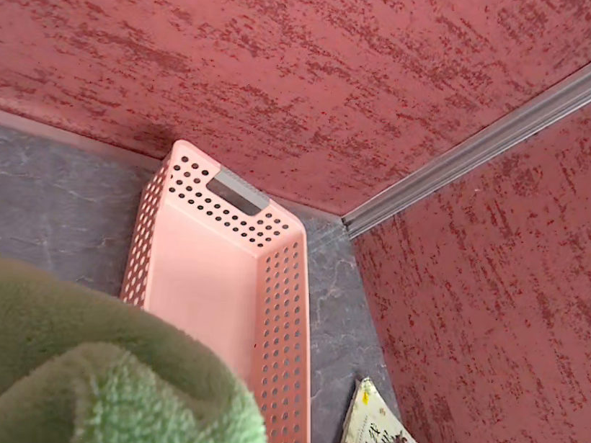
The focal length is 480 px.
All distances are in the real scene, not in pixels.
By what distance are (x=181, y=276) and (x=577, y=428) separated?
0.558 meters

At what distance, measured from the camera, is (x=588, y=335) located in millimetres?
727

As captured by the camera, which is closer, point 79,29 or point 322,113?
point 79,29

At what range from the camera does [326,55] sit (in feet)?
1.930

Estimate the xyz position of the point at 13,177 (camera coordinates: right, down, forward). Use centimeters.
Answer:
(-28.5, -4.3, 44.8)

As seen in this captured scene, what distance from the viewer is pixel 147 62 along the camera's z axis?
0.510m

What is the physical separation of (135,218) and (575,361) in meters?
0.610

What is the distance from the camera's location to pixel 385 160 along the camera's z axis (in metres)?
0.831

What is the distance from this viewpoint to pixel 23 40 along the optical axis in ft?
1.440

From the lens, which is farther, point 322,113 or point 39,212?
point 322,113

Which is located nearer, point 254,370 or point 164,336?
point 164,336

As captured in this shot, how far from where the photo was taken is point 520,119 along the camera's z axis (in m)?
0.810

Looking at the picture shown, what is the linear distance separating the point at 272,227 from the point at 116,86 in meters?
0.253

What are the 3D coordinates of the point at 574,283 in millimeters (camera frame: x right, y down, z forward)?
(363, 84, 749)

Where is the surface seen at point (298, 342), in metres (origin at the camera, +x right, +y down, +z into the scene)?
(-0.001, 0.129, 0.552)

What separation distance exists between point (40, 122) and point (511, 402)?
738 mm

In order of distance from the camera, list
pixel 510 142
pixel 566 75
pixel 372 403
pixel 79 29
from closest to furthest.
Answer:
pixel 79 29 → pixel 372 403 → pixel 566 75 → pixel 510 142

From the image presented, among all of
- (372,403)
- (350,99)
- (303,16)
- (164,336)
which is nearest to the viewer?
(164,336)

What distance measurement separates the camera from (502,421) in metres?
0.765

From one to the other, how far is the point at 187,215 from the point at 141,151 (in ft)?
0.354

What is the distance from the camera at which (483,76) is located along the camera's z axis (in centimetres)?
71.4

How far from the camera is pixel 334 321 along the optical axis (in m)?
0.758

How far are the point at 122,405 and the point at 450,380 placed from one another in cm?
82.8
